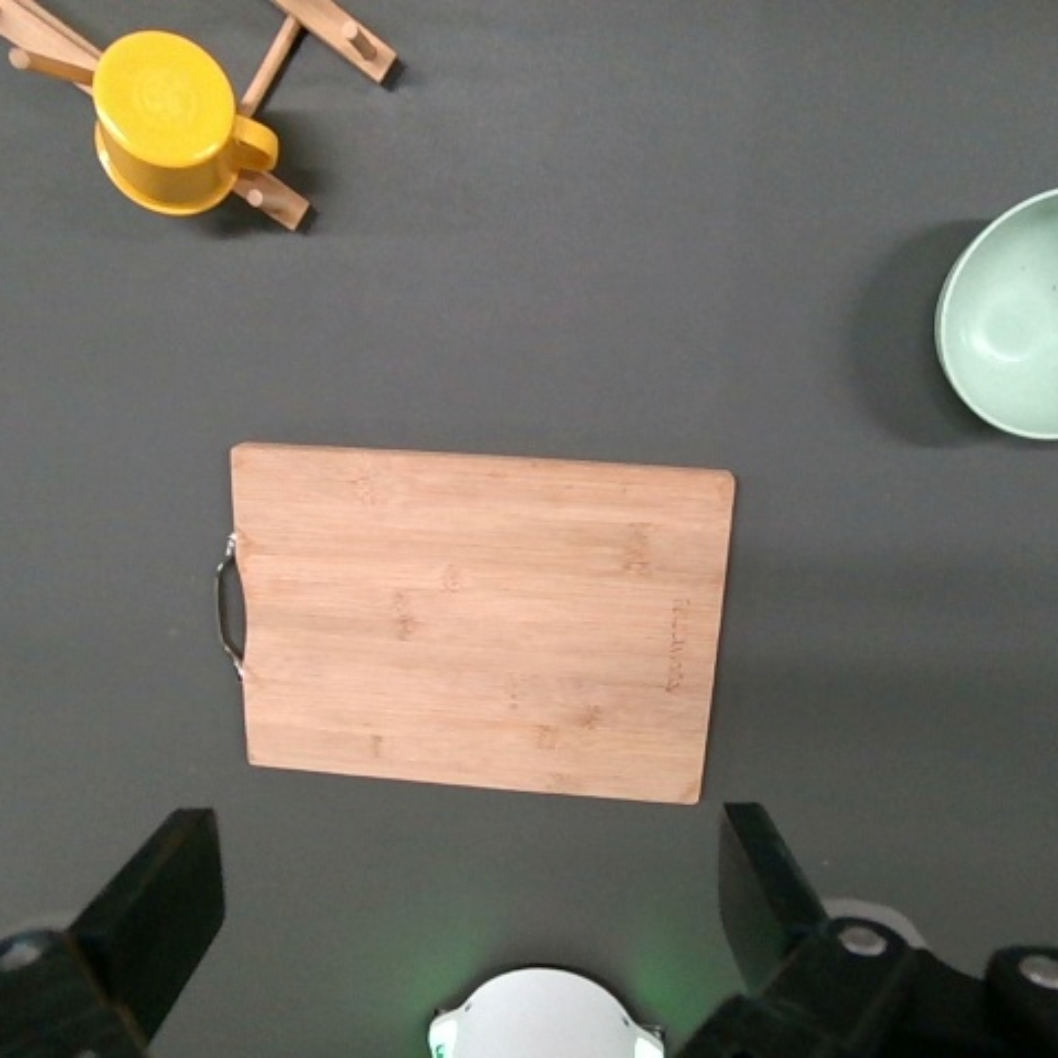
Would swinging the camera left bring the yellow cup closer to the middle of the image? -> yes
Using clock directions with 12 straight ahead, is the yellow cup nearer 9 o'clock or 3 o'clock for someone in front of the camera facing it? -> 3 o'clock
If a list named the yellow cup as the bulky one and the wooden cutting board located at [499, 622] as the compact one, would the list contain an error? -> yes
